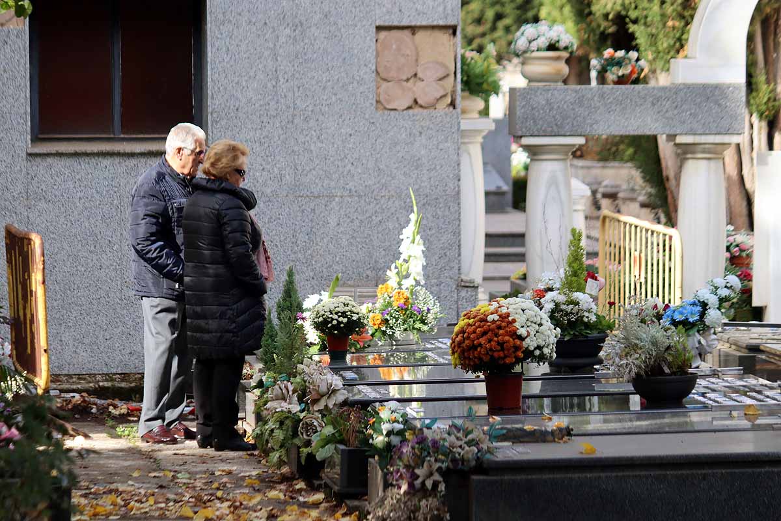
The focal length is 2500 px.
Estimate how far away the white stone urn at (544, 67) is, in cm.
1975.0
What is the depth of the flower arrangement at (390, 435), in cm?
975.0
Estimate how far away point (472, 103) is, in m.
20.359
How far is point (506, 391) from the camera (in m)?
10.937
